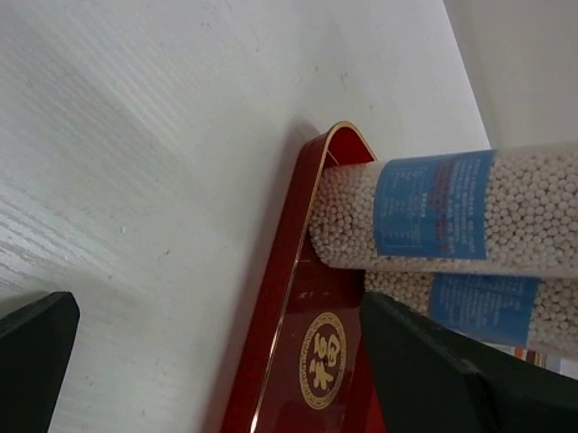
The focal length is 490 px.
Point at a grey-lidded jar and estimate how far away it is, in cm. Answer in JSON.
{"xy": [547, 210], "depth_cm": 19.4}
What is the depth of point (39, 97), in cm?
14.8
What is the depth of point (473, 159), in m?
0.220
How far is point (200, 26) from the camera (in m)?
0.203
